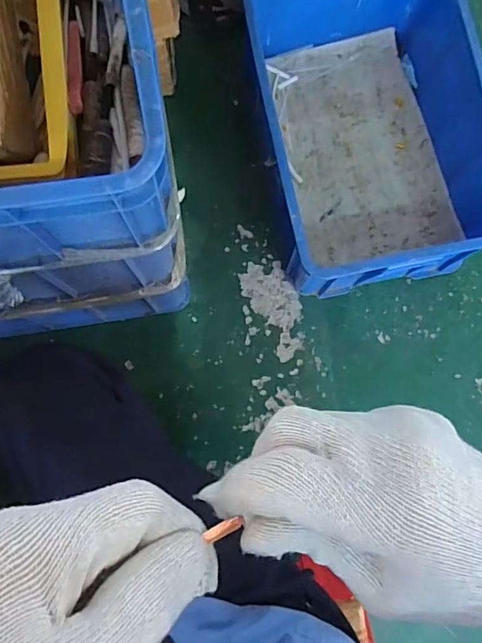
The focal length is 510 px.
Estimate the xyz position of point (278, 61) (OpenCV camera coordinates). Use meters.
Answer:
(0.089, -0.613, 1.216)

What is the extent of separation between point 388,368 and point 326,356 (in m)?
0.15

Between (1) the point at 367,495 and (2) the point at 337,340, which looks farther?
(2) the point at 337,340

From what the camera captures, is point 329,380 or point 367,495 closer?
point 367,495

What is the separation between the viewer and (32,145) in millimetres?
559

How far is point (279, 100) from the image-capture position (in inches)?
47.24

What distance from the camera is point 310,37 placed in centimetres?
121.1

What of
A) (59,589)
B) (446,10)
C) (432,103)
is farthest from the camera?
(432,103)

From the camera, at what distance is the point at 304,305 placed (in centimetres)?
112.3

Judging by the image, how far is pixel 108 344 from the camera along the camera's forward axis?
1095mm

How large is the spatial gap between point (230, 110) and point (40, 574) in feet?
3.92

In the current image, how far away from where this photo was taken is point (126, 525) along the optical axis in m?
0.18

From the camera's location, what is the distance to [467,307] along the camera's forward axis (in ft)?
3.80

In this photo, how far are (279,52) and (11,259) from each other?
2.942 feet

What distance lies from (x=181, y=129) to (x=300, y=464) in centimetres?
110.7

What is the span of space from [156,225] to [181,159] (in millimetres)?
605

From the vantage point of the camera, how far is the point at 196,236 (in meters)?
1.12

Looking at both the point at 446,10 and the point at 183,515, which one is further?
the point at 446,10

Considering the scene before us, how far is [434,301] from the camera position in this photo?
1156 mm

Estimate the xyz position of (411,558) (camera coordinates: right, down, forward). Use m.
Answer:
(0.061, 0.084, 0.176)

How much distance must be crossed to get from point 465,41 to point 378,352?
2.121 feet

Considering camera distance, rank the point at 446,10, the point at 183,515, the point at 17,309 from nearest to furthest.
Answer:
the point at 183,515
the point at 17,309
the point at 446,10

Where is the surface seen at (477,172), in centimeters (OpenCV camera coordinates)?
(49.0, -30.8, 104.6)
